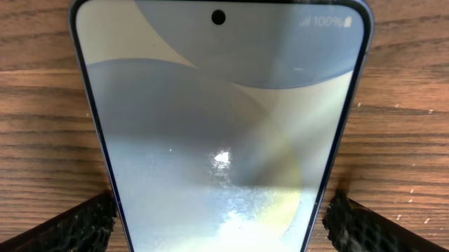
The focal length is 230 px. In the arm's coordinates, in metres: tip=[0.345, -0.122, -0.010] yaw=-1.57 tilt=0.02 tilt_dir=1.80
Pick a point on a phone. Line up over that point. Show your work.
Phone: pixel (220, 78)
Going straight down, the gripper lands at: (222, 207)
Offset right in the picture ≈ -0.001 m
Offset up in the picture ≈ 0.055 m
Picture right, in the arm's axes = (cos(yaw), sin(yaw)) = (cos(-1.57), sin(-1.57)) = (0.001, -1.000)
Picture up, in the arm's axes = (-sin(yaw), cos(yaw)) = (1.000, 0.001)
Move = offset right × picture right + offset up × picture up = -0.001 × (0.001, -1.000) + 0.055 × (1.000, 0.001) = (0.055, 0.001) m
Target = tip + move = (0.345, -0.122) + (0.055, 0.001) = (0.400, -0.121) m
Distance to move = √(0.055² + 0.001²) = 0.055 m
Lined up before moving (within 0.02 m)? 0.055 ≥ 0.02, so no
